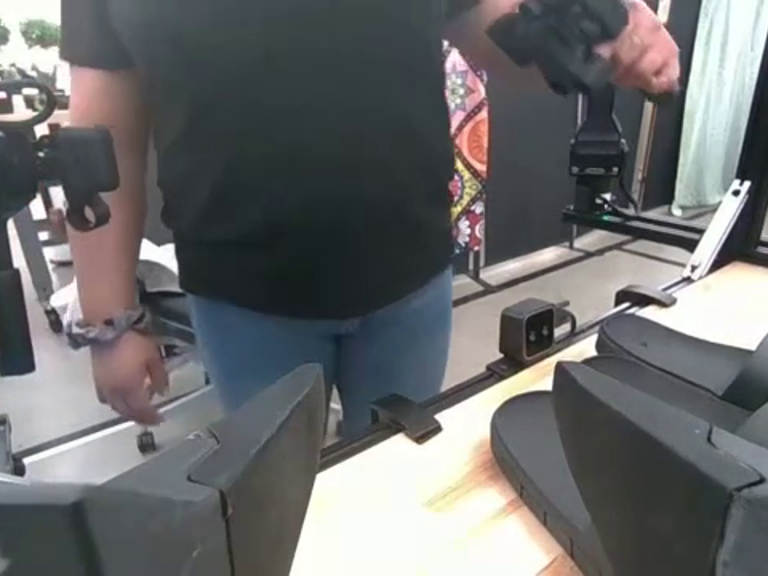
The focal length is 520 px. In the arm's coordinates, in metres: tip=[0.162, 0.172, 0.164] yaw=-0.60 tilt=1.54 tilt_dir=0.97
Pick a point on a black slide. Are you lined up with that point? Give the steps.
Black slide: pixel (730, 375)
Where the gripper would land if lowered straight down: below the picture
Offset right in the picture: about 0.252 m
Offset up in the picture: about 0.252 m
Picture right, in the arm's axes = (cos(yaw), sin(yaw)) = (cos(-0.60), sin(-0.60)) = (0.825, -0.565)
Picture up, in the arm's axes = (-sin(yaw), cos(yaw)) = (0.565, 0.825)
Move = offset right * picture right + offset up * picture up = 0.252 * (0.825, -0.565) + 0.252 * (0.565, 0.825) = (0.350, 0.066) m
Target = tip + move = (0.162, 0.172) + (0.350, 0.066) = (0.512, 0.238) m
Length of the move = sqrt(0.350^2 + 0.066^2) = 0.356 m
Lined up (within 0.02 m)? 0.356 >= 0.02, so no
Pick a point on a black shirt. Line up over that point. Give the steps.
Black shirt: pixel (296, 82)
Where the gripper would land if lowered straight down: below the picture
Offset right in the picture: about -0.094 m
Offset up in the picture: about 0.383 m
Picture right, in the arm's axes = (cos(yaw), sin(yaw)) = (cos(-0.60), sin(-0.60)) = (0.825, -0.565)
Picture up, in the arm's axes = (-sin(yaw), cos(yaw)) = (0.565, 0.825)
Move = offset right * picture right + offset up * picture up = -0.094 * (0.825, -0.565) + 0.383 * (0.565, 0.825) = (0.139, 0.369) m
Target = tip + move = (0.162, 0.172) + (0.139, 0.369) = (0.301, 0.541) m
Length of the move = sqrt(0.139^2 + 0.369^2) = 0.394 m
Already lined up (within 0.02 m)? 0.394 >= 0.02, so no
